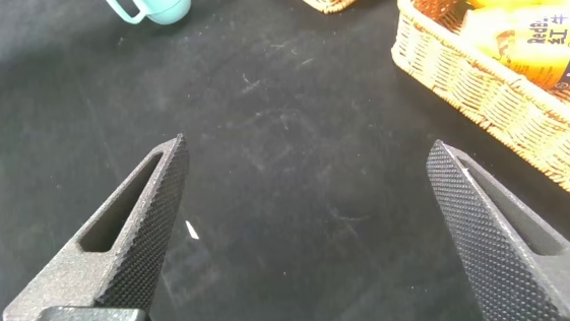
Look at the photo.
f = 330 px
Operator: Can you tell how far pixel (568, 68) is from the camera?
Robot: 0.251 meters
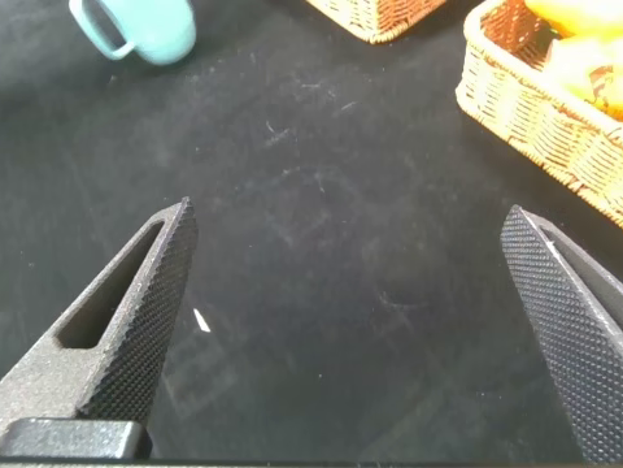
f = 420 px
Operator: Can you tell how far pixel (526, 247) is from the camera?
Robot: 0.107 meters
